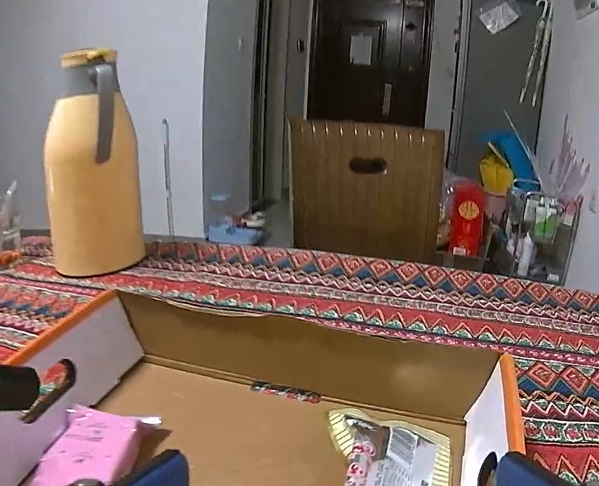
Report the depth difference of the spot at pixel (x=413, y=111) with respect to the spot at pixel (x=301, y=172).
With the spot at pixel (x=301, y=172) set to zero depth, the spot at pixel (x=413, y=111) sits at 340.8 cm.
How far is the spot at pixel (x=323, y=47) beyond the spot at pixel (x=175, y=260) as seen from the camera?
The offset in depth of the spot at pixel (x=323, y=47) relative to the spot at pixel (x=175, y=260) is 392.6 cm.
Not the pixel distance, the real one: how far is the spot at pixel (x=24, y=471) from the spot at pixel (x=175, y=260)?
The direct distance between the spot at pixel (x=24, y=471) and the spot at pixel (x=175, y=260) works out to 42.8 cm.
